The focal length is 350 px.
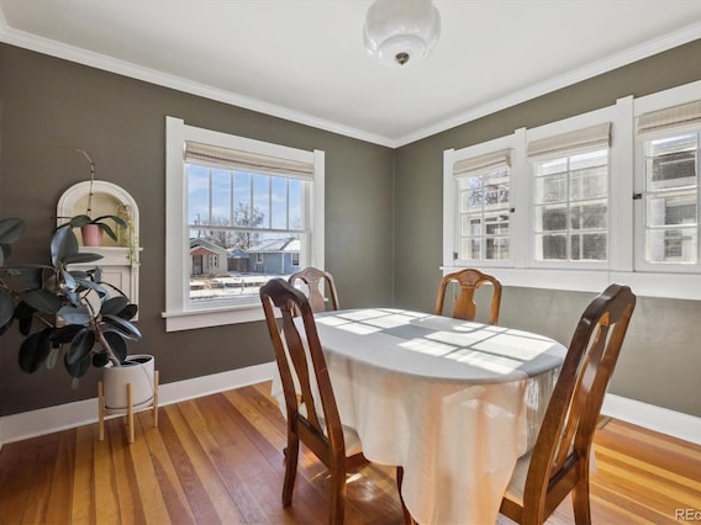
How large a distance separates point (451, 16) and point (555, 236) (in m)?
1.82

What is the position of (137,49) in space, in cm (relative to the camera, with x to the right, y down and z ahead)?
(-144, -145, 245)

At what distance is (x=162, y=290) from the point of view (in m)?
2.79

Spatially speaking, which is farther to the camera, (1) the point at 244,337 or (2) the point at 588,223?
(1) the point at 244,337

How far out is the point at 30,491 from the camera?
70.3 inches

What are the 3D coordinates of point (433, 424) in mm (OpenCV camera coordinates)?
(258, 498, 1078)

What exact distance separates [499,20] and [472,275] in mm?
1529

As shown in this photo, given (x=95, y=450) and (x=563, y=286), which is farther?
(x=563, y=286)

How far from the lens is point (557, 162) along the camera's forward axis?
2.82m

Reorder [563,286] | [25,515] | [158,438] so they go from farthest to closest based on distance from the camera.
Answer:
[563,286], [158,438], [25,515]

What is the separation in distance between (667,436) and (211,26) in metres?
3.85

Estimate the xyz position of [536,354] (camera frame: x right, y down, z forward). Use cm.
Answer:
(72, 35, 134)

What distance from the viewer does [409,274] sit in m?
4.11

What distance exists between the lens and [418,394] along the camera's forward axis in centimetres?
111

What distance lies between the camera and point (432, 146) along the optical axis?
3834mm

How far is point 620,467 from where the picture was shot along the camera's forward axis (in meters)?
1.90

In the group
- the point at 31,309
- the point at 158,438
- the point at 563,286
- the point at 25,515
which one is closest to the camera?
the point at 25,515

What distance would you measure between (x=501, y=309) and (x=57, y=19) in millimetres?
3802

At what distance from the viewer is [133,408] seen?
2254 mm

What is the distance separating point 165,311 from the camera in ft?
9.15

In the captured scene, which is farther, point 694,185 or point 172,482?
point 694,185

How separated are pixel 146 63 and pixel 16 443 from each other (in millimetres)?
2656

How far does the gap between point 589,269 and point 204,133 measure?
10.6 feet
